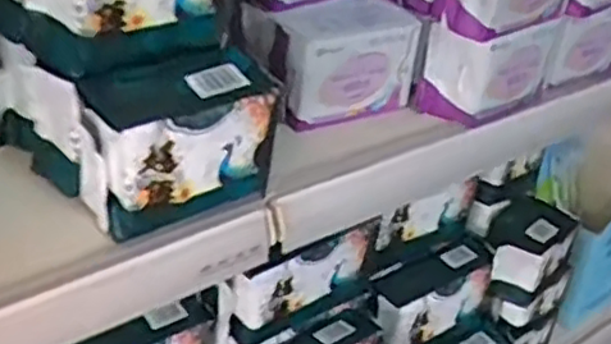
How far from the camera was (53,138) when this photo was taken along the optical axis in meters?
0.51

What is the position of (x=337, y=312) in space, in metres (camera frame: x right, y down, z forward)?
(0.029, 0.127, 0.714)

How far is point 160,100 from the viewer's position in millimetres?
460

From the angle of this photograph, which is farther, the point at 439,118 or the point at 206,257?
the point at 439,118

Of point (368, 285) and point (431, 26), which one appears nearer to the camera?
point (431, 26)

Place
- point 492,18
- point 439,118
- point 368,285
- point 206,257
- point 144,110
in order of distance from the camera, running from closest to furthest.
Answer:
point 144,110 < point 206,257 < point 492,18 < point 439,118 < point 368,285

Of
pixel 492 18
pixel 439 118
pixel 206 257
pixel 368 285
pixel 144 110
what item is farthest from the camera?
pixel 368 285

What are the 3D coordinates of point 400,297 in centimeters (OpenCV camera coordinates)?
(9.1, 12.0, 75.8)

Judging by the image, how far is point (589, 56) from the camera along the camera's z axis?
0.70 metres

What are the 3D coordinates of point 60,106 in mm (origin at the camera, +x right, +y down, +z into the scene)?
(-147, -39, 477)

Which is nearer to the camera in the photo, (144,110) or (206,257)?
(144,110)

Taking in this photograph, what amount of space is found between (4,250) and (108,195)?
0.19 m

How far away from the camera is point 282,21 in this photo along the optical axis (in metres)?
0.59

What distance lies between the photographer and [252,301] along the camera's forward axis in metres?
0.64

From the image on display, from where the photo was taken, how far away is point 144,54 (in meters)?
0.47

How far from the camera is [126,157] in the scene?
1.449ft

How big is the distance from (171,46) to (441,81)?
0.25 meters

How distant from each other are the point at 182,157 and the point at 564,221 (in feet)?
1.61

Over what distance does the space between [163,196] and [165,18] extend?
0.345 feet

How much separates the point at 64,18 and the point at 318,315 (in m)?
0.37

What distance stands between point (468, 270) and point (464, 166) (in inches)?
6.13

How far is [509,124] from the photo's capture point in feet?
2.19

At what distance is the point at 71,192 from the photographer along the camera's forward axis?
513mm
